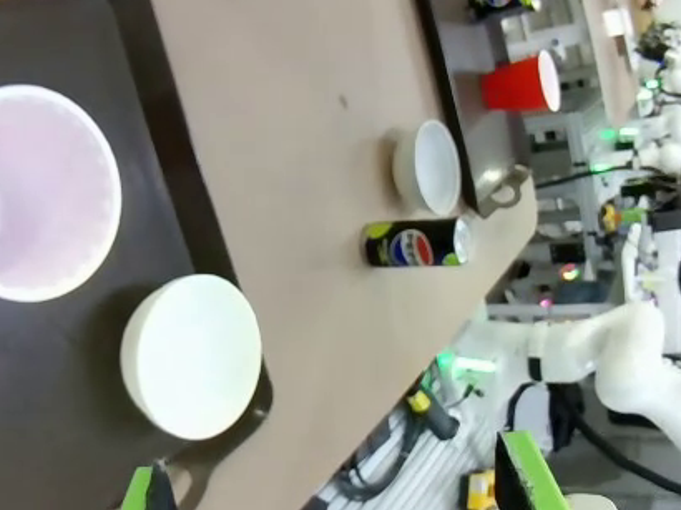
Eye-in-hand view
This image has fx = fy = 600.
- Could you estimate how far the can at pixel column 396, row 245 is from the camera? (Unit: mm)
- 620 millimetres.
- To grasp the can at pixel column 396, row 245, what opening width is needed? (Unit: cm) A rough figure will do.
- 5 centimetres.
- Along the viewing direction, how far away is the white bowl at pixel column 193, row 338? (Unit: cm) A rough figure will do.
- 39 centimetres.
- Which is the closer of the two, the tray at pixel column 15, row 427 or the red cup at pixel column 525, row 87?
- The tray.
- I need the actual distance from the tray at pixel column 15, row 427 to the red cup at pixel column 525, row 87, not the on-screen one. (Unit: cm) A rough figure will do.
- 84 centimetres.
